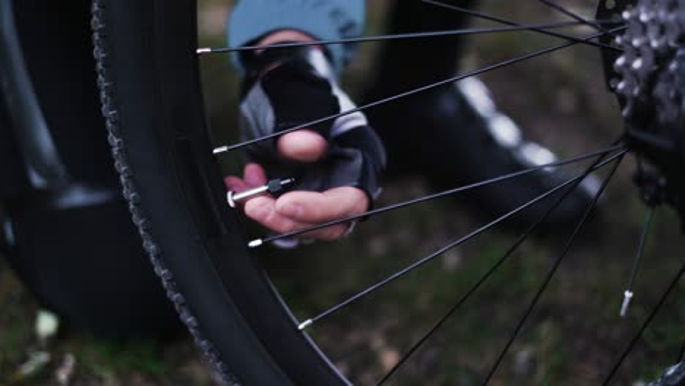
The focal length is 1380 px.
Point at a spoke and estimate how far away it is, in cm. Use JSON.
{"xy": [401, 35], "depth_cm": 86.2}
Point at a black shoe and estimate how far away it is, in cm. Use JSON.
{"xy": [473, 152], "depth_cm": 132.7}
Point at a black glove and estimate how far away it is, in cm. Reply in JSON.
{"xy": [302, 104], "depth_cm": 91.0}
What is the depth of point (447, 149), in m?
1.337
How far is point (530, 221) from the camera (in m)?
1.298
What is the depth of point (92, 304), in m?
1.116
